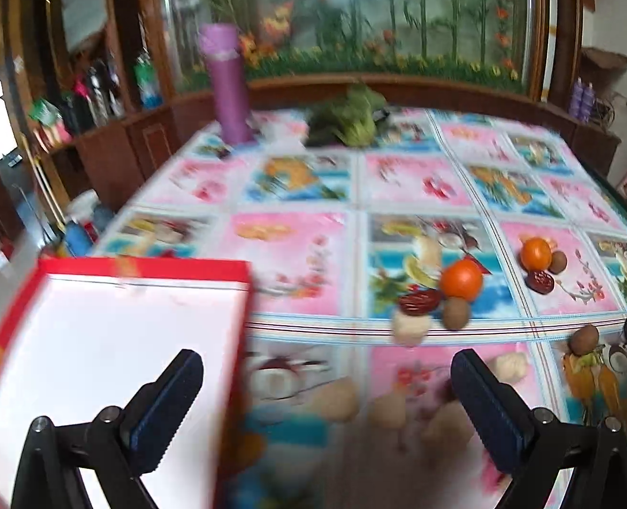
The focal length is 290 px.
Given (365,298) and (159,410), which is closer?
(159,410)

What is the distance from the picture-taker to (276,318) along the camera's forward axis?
209 mm

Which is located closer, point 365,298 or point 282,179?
point 365,298

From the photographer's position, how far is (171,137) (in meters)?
1.279

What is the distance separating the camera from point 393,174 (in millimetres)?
357

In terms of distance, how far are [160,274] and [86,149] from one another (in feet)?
5.068

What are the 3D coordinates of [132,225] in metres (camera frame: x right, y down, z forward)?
(-0.220, -0.038, 0.308)

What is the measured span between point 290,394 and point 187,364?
3.53 inches

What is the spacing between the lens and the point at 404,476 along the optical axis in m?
0.119

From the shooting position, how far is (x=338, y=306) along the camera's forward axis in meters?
0.214

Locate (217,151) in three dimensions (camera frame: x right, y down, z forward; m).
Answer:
(-0.156, -0.168, 0.441)

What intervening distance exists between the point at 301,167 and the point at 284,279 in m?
0.203

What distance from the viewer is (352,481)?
12.2cm

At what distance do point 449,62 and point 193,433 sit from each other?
150.5 centimetres

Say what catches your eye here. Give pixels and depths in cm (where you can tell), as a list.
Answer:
- red-rimmed box (105,375): 16.4 cm
- wooden cabinet (138,136): 116.3 cm
- purple bottle (228,84): 41.0 cm
- flowered glass panel (353,17)
- pink-and-blue tablecloth (296,251): 26.1 cm

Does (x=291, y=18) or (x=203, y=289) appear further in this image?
(x=291, y=18)

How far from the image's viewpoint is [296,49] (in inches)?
42.78

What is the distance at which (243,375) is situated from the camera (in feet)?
0.578
